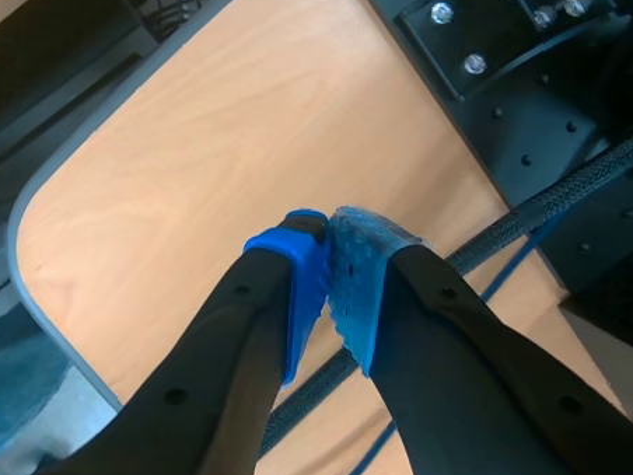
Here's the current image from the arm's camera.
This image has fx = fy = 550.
How far is the spot at x=184, y=258 located from the spot at x=439, y=60 in m? -> 0.168 m
How far is the spot at x=556, y=307 located from the spot at x=298, y=374 in m? -> 0.155 m
How far is the spot at x=413, y=173 located from the spot at x=48, y=0 in m? -> 0.302 m
Verify: the spot at x=48, y=0 has smaller depth from the camera than the spot at x=184, y=258. -> No
What's the depth to the spot at x=298, y=374 in m? -> 0.315 m
If I'm looking through this camera, how far away is the spot at x=427, y=220 in m? -> 0.311 m
